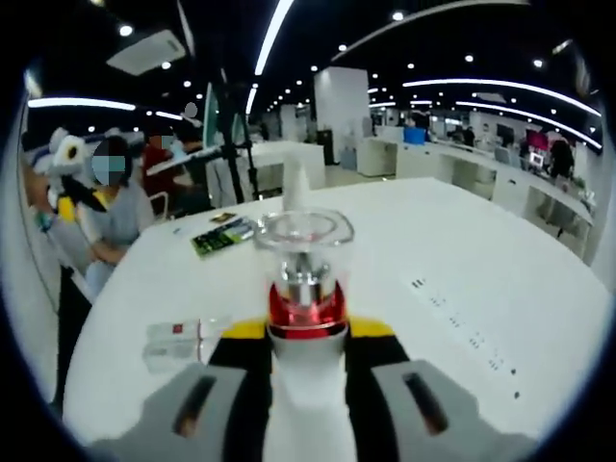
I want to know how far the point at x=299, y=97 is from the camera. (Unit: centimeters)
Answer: 448.1
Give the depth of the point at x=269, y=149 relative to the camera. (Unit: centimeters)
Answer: 206.6
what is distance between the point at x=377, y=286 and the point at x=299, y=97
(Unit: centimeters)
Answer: 550.7
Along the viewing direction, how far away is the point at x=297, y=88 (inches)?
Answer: 171.6
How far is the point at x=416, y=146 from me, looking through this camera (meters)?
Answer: 2.210
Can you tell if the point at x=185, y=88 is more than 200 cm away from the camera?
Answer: yes
